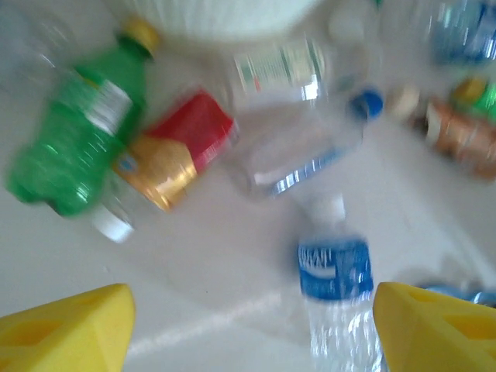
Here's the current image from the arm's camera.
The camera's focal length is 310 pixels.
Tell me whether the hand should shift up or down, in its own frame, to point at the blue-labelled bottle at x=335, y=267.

Down

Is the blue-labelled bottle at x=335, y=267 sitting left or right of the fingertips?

Right

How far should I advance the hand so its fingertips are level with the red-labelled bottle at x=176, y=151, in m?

0.142 m

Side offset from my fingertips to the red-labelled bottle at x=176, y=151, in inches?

Left: 2.2 in

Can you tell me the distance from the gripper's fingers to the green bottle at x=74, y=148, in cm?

17.7 cm

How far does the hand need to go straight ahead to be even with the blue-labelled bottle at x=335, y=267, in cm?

12.7 cm

